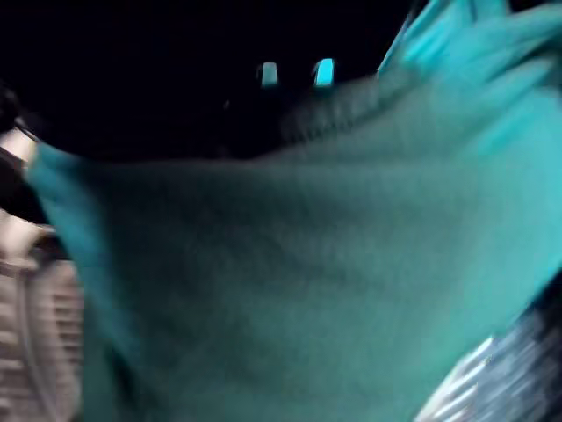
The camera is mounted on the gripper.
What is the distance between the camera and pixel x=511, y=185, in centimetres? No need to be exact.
7 cm.

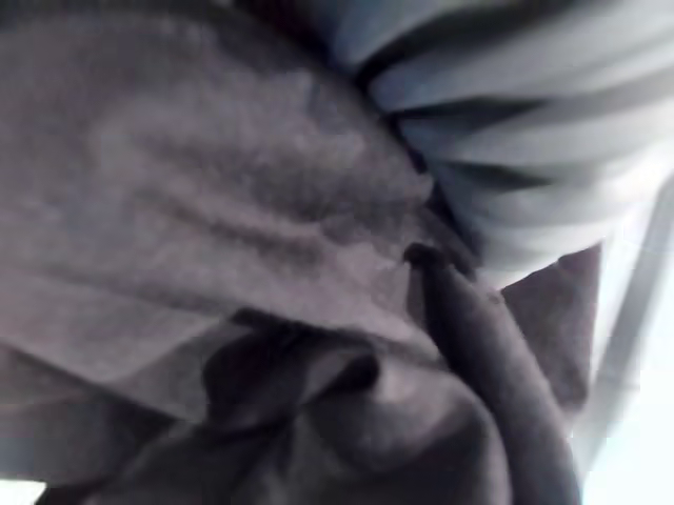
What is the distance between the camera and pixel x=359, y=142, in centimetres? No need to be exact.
6 cm.

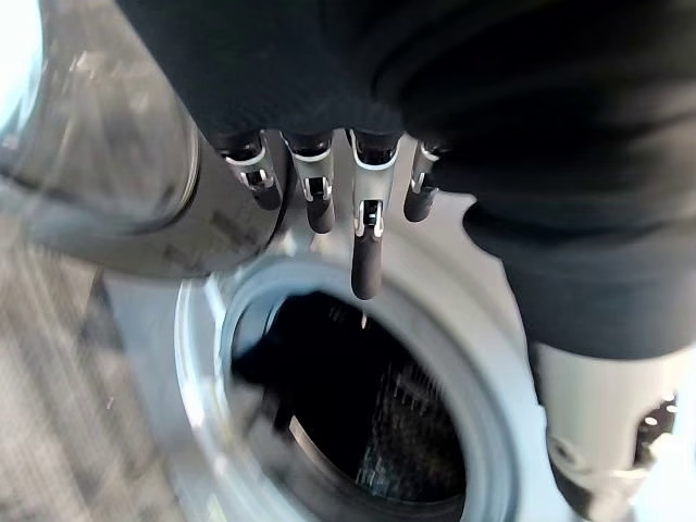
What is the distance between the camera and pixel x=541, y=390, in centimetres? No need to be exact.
9 cm.

